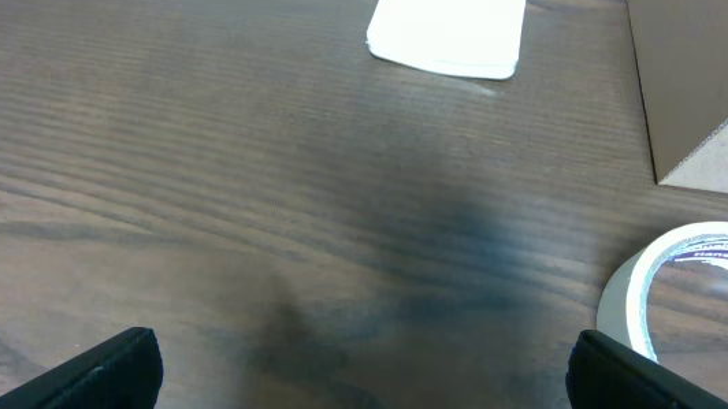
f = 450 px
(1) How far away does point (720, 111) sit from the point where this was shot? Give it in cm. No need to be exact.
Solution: Approximately 16 centimeters.
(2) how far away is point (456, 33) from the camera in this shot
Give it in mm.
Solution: Approximately 244 millimeters.
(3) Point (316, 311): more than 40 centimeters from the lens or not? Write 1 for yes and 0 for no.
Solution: 0
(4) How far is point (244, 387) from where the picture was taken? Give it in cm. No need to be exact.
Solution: Approximately 17 centimeters.
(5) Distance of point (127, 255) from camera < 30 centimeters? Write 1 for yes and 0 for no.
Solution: 1
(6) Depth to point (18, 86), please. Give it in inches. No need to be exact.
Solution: Approximately 9 inches.
